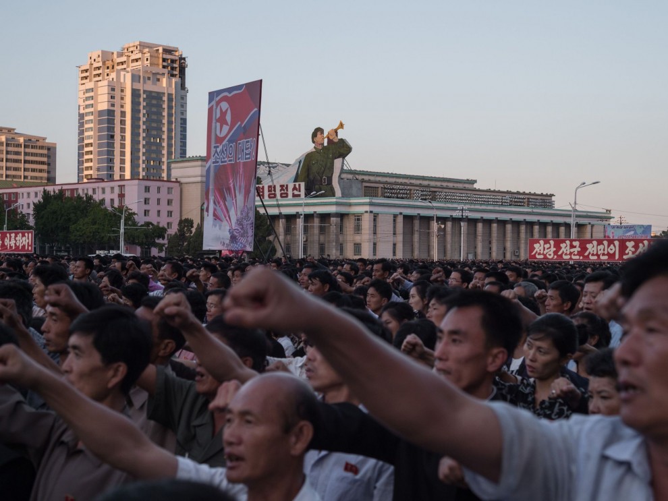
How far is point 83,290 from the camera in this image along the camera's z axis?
547 centimetres

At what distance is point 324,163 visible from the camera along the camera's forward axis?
76.5 meters

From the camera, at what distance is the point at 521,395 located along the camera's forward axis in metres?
4.25

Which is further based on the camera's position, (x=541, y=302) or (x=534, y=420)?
(x=541, y=302)

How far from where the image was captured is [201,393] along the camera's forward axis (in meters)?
3.61

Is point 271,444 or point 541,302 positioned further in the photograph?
point 541,302

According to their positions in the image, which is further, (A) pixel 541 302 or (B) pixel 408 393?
(A) pixel 541 302

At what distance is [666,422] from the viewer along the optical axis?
5.32ft

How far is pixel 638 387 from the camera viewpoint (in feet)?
5.42

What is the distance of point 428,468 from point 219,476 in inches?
28.4

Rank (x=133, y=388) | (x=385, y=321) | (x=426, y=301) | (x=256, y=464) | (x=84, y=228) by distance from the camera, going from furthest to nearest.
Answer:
(x=84, y=228), (x=426, y=301), (x=385, y=321), (x=133, y=388), (x=256, y=464)

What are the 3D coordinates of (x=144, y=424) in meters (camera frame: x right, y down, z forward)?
(-0.88, 0.81, 3.81)

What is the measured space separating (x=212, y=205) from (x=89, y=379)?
1666 cm

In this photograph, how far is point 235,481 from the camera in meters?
2.55

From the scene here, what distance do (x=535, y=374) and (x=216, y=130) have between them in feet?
52.1

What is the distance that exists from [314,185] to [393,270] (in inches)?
2417

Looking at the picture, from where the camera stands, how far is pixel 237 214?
18875mm

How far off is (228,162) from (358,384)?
58.9ft

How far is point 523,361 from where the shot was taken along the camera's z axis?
19.2 ft

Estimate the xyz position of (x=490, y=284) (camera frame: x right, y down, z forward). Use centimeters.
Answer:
(160, 34, 834)

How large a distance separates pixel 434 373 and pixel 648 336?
0.45m

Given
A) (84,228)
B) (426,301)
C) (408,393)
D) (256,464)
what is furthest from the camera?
(84,228)

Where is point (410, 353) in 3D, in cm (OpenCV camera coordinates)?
(37, 50, 399)
